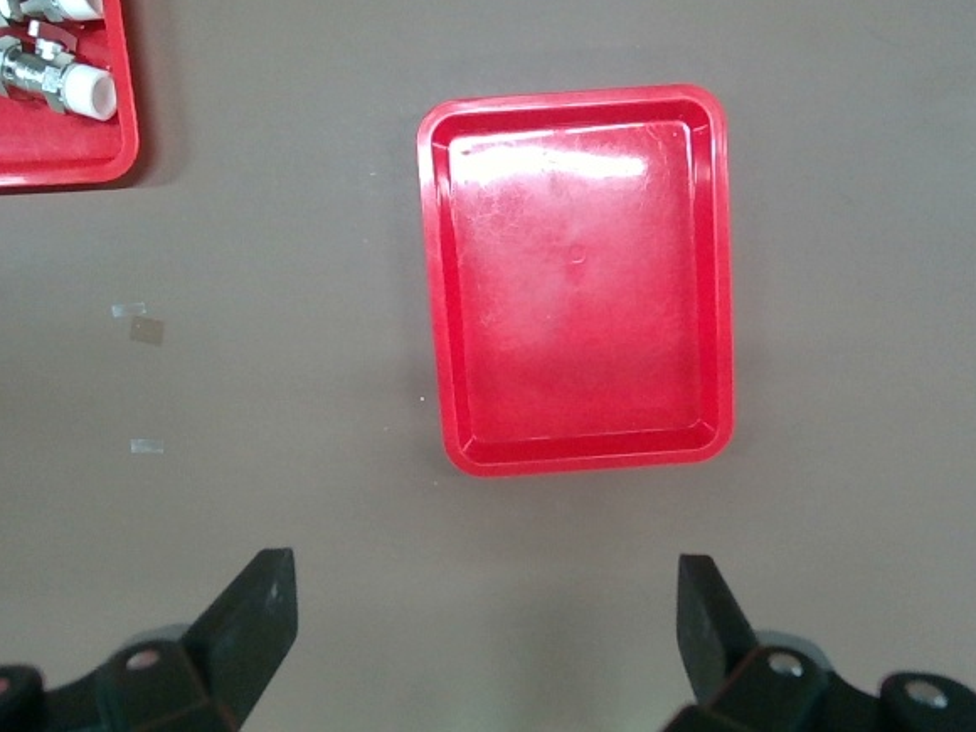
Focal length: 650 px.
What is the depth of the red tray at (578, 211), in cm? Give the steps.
Actual size ≈ 32.8 cm
Opposite edges: (568, 92), (595, 467)
Size in the image = √((595 − 568)² + (467 − 92)²) = 376 px
Distance = focal length × actual size / size in the image = 650 × 32.8 / 376 = 56.7 cm
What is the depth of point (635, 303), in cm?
60.0
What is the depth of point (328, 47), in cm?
56.6
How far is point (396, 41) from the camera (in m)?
0.566
